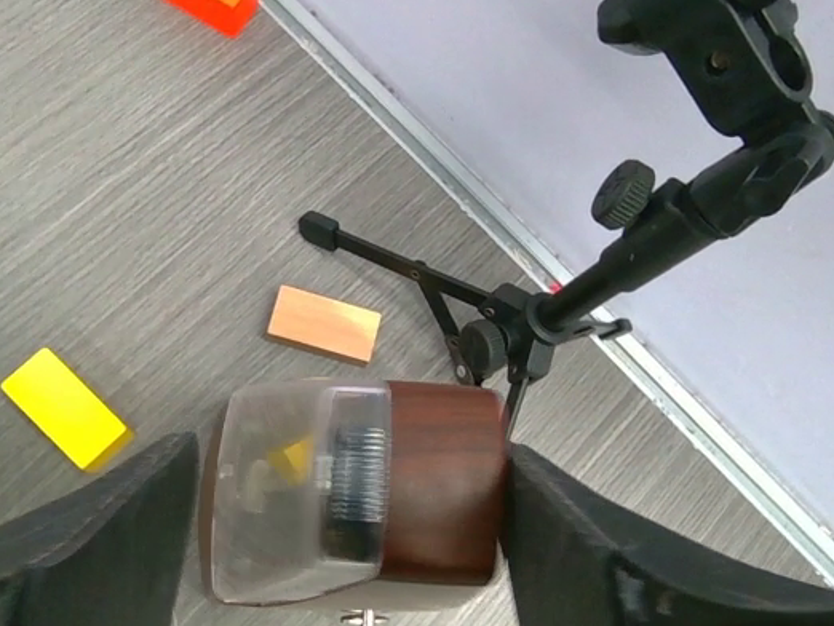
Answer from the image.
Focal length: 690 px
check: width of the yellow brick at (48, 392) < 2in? Yes
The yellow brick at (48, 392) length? Measured end to end, the yellow brick at (48, 392) is approximately 2.1in.
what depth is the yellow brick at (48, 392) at From where the picture was taken, the yellow brick at (48, 392) is about 11.4in away.
